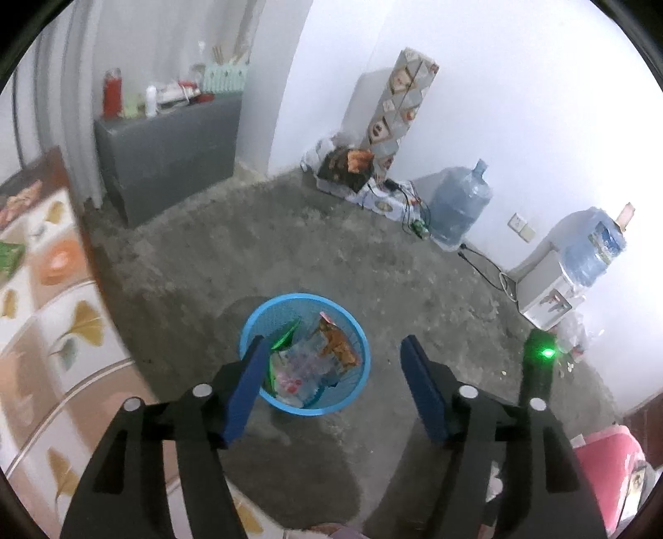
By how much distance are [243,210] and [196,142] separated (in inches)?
13.37

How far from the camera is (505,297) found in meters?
1.14

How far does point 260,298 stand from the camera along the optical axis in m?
0.74

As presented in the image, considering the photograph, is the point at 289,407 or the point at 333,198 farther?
the point at 333,198

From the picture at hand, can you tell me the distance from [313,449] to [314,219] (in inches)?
33.08

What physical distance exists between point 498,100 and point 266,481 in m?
1.66

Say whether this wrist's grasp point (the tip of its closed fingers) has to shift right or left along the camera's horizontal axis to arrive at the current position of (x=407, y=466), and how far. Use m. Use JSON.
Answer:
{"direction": "right", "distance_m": 0.206}

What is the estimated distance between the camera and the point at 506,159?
95.4 centimetres

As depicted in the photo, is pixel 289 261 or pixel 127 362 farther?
pixel 289 261

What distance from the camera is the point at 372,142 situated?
3.657 feet

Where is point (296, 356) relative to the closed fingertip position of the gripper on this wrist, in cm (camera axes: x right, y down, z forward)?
(-8.1, 14.0, 42.5)

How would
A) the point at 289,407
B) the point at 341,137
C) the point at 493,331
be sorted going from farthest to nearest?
the point at 341,137, the point at 493,331, the point at 289,407

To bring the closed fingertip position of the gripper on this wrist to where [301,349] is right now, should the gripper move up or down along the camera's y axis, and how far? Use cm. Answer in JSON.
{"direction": "down", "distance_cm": 12.6}

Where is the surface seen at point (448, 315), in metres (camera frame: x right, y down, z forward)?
(0.463, 0.144, 0.931)

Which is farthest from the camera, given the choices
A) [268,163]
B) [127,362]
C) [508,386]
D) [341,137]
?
[341,137]

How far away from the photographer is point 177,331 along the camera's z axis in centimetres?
58.9

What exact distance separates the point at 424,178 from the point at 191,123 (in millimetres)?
1143

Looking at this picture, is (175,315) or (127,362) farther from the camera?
(175,315)

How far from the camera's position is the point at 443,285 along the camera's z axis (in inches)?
40.58

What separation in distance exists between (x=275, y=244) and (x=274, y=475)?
729 millimetres

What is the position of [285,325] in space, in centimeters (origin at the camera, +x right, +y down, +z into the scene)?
(-10.6, 10.7, 57.2)

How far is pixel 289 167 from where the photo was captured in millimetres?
1238

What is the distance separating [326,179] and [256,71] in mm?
609

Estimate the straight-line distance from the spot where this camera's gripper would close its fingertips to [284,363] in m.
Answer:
0.46

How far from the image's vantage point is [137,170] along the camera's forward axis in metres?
0.60

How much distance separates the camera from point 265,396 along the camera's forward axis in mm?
383

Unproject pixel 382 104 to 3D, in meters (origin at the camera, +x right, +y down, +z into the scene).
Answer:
(0.239, -0.822, 0.983)
